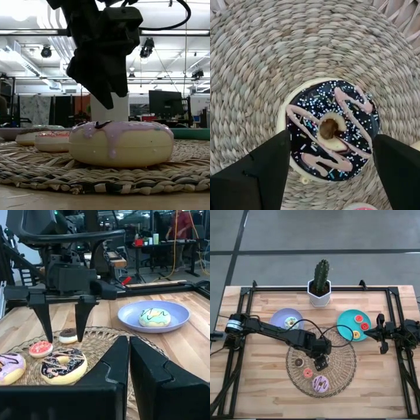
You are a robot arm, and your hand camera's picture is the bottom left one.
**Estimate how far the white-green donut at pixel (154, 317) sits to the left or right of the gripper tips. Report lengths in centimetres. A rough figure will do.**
9 centimetres to the right

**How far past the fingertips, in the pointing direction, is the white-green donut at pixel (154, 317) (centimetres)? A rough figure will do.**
35 centimetres

